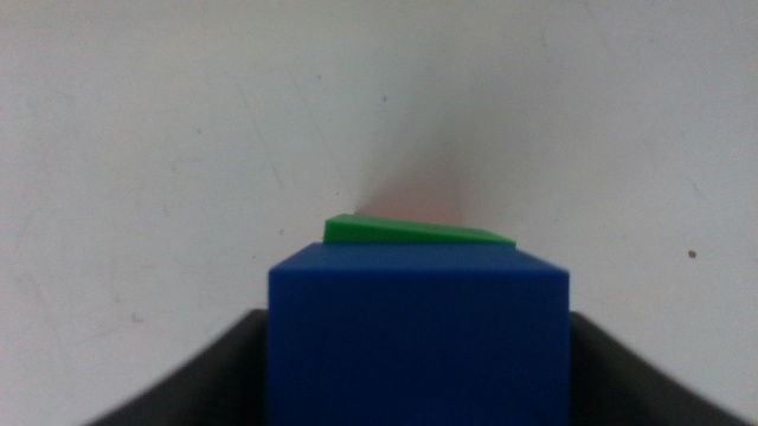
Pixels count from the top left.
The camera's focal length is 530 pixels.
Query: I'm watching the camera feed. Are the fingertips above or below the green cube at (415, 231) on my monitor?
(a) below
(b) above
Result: (a)
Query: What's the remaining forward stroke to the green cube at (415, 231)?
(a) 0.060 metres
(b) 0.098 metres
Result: (b)
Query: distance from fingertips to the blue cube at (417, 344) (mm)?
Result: 15 millimetres
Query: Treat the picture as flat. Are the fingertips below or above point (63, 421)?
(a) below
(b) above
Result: (b)
